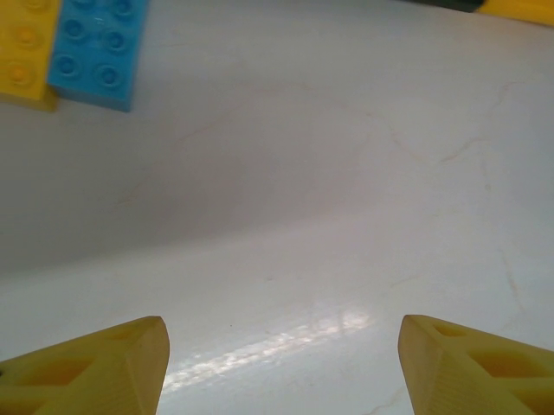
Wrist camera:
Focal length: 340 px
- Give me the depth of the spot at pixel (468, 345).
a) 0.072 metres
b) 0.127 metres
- a)
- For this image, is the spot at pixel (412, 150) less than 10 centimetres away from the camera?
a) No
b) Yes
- a)
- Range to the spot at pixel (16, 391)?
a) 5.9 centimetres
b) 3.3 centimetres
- a)
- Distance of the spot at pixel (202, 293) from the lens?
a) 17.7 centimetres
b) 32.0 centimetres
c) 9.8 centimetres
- a)
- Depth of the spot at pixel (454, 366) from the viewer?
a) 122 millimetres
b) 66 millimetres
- b)
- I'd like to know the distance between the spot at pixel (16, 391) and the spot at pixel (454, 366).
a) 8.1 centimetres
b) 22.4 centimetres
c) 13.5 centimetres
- a)
